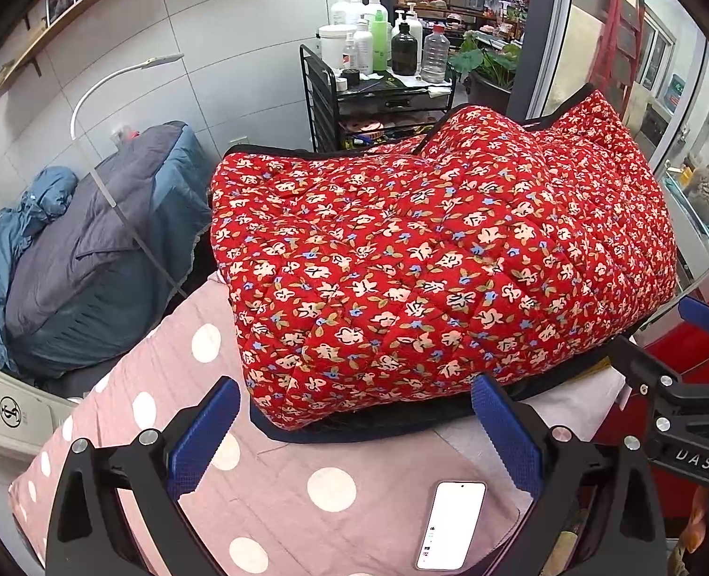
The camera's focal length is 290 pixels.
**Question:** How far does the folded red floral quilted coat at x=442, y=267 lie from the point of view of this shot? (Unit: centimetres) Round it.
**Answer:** Approx. 19 cm

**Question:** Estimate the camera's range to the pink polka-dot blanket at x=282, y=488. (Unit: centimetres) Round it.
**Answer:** Approx. 34 cm

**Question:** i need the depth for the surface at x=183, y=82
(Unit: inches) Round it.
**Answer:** Approx. 31 in

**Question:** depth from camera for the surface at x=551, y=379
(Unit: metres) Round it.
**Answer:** Approx. 0.36 m

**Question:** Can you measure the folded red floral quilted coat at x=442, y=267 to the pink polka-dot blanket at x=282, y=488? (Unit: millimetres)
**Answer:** Approx. 379 mm

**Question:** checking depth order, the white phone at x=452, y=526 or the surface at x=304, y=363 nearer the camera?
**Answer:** The surface at x=304, y=363

